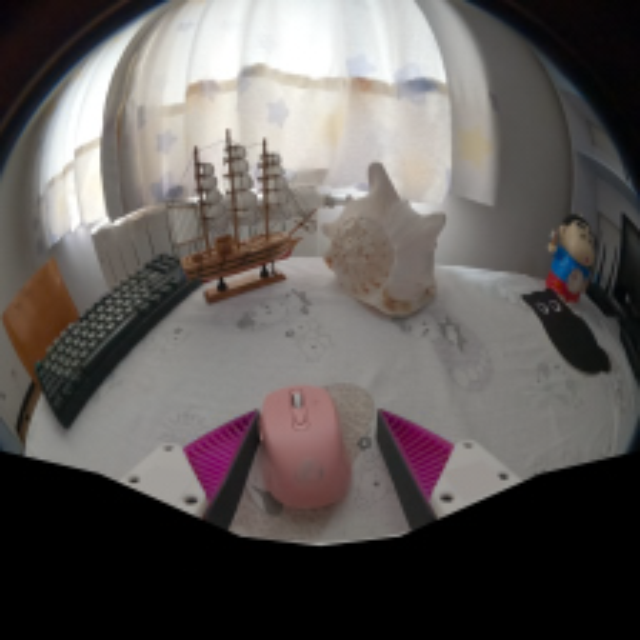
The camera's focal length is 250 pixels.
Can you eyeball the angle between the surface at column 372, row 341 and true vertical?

90°.

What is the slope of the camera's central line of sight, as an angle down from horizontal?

38°.

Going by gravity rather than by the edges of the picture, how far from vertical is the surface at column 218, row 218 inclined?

7°.

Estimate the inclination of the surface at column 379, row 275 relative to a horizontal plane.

79°.

